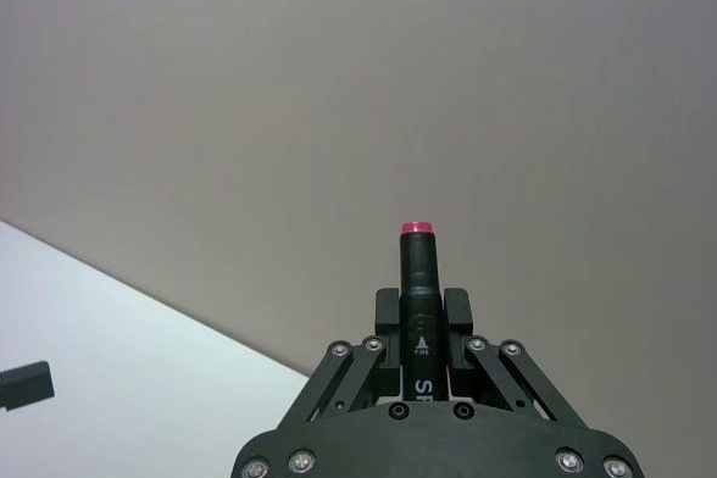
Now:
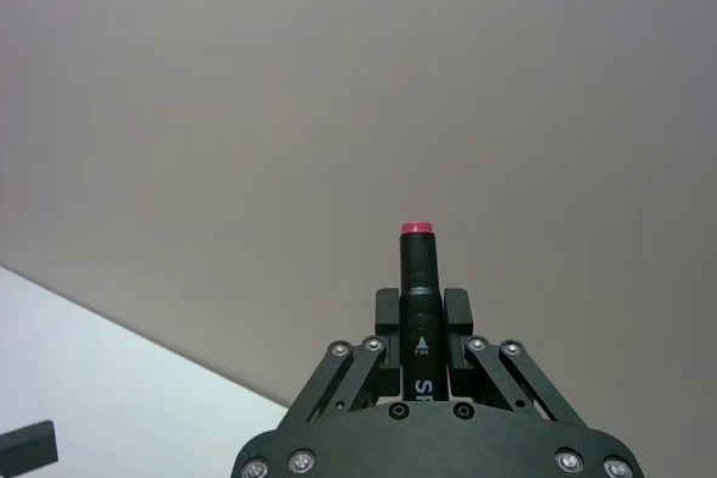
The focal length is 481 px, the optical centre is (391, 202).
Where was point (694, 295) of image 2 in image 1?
[644, 263]
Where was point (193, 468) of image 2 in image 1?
[181, 409]
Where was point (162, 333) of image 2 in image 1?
[156, 287]
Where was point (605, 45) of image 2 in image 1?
[572, 21]
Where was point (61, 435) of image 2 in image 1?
[60, 376]
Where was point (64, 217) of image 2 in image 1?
[61, 174]
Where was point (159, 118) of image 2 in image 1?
[150, 80]
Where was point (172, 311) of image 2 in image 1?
[165, 267]
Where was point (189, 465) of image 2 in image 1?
[177, 406]
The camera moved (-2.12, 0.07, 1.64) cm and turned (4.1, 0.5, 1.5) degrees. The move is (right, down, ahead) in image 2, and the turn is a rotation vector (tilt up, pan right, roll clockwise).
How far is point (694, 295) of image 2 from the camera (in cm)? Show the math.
Match in image 1: (644, 263)
Lens distortion: small
With the camera's turn undone = (644, 263) rotated by (-4.1, -0.5, -1.5) degrees = (643, 291)
Parallax in x = 643 − 694 = -51 px
Pixels from centre = 643 − 391 = 252 px
Depth = (focal length × move right − pixels from centre × move ahead) ÷ parallax = (481 × (-2.12) − 252 × 1.64) ÷ (-51) = (-1019.72 − 413.28) ÷ (-51) = -1433 ÷ (-51) = 28.1 cm
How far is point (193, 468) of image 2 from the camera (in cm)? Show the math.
Match in image 1: (181, 409)
Lens distortion: small
With the camera's turn undone = (181, 409) rotated by (-4.1, -0.5, -1.5) degrees = (175, 458)
Parallax in x = 175 − 193 = -18 px
Pixels from centre = 175 − 391 = -216 px
Depth = (focal length × move right − pixels from centre × move ahead) ÷ parallax = (481 × (-2.12) − (-216) × 1.64) ÷ (-18) = (-1019.72 − (-354.24)) ÷ (-18) = -665.48 ÷ (-18) = 37.0 cm
